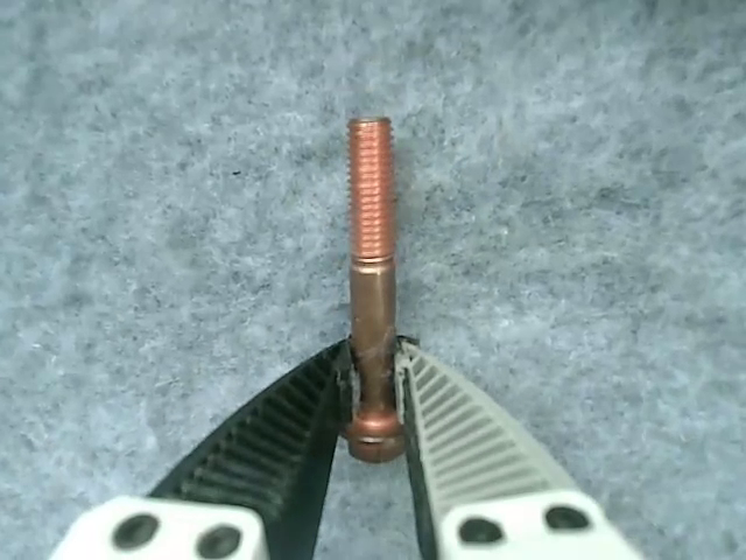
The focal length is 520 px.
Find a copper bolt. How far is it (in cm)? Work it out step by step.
Location: (374, 432)
Endpoints: (362, 120), (376, 461)
Size in the image = sqrt((376 - 362)^2 + (461 - 120)^2) = 341 px
Actual size: about 7.5 cm
Depth = focal length * actual size / size in the image = 520 * 7.5 / 341 = 11.4 cm
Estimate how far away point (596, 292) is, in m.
0.119
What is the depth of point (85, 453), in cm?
15.0
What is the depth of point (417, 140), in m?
0.116
